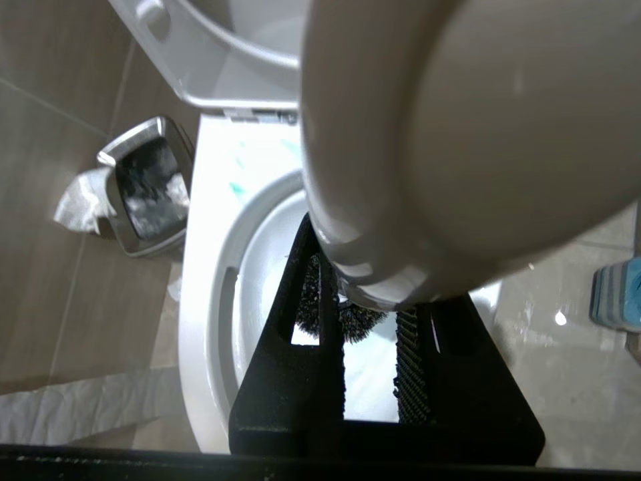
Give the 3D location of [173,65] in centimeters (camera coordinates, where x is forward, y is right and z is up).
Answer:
(46.3, -16.1, 19.1)

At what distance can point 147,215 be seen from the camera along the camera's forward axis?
2.525 ft

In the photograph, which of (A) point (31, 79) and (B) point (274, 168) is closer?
(B) point (274, 168)

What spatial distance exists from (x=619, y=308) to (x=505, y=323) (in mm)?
218

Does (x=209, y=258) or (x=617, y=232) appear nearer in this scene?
(x=209, y=258)

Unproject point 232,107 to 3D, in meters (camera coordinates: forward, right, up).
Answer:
(0.523, -0.109, 0.164)

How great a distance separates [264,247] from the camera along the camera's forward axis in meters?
0.621

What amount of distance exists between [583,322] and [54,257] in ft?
3.193

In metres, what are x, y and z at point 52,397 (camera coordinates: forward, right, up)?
(0.641, -0.409, -0.239)

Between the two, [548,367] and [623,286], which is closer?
[623,286]

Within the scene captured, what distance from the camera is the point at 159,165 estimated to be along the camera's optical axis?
84.0 cm

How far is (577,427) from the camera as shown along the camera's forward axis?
76.8 centimetres

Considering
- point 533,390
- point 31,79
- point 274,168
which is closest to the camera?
point 274,168

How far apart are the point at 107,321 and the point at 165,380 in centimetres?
17.6

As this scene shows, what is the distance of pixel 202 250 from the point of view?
54.8 centimetres

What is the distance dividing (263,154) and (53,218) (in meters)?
0.426

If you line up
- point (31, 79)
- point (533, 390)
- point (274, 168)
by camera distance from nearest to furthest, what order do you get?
point (274, 168), point (31, 79), point (533, 390)

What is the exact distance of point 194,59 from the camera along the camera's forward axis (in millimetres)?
445

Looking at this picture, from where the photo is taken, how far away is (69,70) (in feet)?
2.326

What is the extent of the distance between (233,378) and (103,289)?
451 mm

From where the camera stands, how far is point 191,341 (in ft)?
1.741

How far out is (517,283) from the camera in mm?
839

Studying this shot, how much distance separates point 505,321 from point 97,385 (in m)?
0.760
